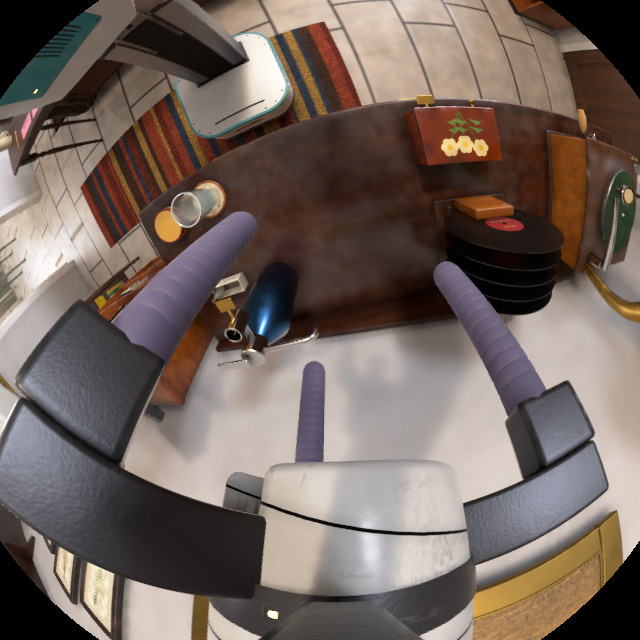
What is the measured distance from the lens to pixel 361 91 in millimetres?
784

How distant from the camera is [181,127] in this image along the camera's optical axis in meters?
0.868

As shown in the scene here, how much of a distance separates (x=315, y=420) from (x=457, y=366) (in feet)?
1.287

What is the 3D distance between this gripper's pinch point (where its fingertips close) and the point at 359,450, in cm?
32.8

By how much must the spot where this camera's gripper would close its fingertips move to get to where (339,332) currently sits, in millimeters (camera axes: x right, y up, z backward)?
(38, -47, -437)

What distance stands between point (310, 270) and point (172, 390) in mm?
492

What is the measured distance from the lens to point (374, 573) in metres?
0.020

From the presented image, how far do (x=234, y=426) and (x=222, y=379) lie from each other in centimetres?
17.2

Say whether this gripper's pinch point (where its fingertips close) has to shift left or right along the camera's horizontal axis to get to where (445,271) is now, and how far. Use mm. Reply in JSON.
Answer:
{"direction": "right", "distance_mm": 57}

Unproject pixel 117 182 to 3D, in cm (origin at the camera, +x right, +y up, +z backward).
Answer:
(-144.7, 98.3, -101.6)

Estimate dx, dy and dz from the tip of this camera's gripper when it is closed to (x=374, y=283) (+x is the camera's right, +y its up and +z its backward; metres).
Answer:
(0.128, 0.076, -0.436)

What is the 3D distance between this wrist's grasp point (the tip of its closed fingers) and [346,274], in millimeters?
437

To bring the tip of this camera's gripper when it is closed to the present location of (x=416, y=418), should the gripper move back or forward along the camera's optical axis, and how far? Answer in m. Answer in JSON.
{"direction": "forward", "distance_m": 0.225}

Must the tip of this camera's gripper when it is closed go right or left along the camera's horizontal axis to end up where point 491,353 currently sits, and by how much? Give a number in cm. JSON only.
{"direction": "right", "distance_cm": 5.3}

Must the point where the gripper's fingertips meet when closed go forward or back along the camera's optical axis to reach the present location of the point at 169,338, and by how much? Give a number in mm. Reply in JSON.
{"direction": "back", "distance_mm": 95}

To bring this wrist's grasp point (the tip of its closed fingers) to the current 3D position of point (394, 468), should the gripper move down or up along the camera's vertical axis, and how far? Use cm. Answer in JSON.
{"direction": "down", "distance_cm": 4.3}

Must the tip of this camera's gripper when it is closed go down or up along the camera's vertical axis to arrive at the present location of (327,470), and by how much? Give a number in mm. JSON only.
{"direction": "down", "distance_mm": 43}

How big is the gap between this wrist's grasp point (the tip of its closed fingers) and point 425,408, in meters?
0.342

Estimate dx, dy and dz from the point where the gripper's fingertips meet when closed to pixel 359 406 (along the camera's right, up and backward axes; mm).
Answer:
(66, -182, -284)

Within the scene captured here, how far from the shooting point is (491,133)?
0.831ft
